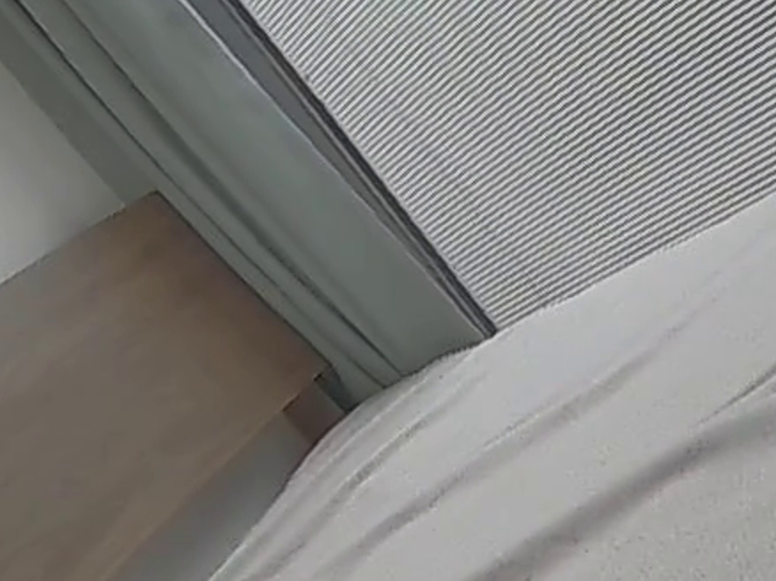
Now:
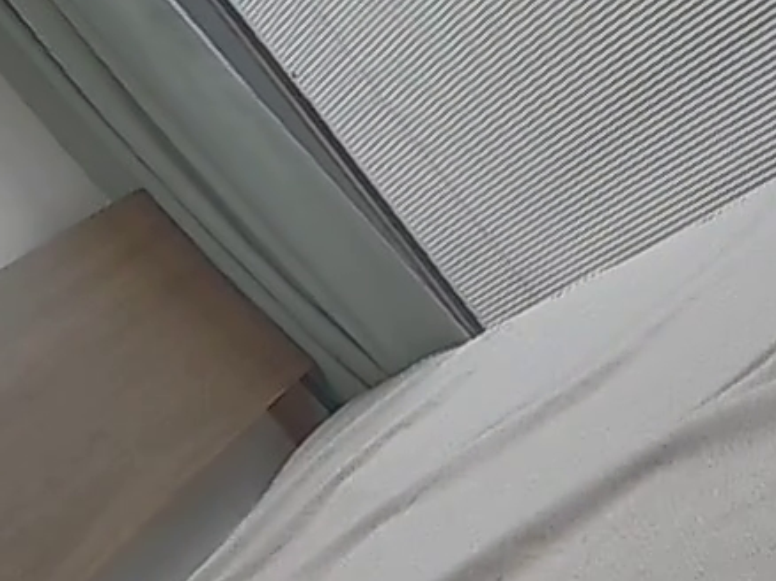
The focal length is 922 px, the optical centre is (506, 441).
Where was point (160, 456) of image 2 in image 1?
[177, 456]
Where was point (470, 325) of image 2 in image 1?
[484, 325]
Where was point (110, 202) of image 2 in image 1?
[126, 205]
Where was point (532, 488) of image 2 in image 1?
[555, 488]
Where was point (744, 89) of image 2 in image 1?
[755, 90]
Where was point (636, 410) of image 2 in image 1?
[657, 411]
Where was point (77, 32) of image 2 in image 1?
[90, 36]
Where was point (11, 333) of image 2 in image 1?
[28, 336]
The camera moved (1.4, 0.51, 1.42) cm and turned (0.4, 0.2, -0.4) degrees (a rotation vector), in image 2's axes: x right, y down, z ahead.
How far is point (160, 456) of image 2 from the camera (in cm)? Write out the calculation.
Match in image 1: (177, 456)
Lens distortion: too large to triangulate
Depth by eye ≈ 119.8 cm
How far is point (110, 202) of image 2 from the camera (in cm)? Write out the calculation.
Match in image 1: (126, 205)
Lens distortion: too large to triangulate
Depth by eye ≈ 133.4 cm
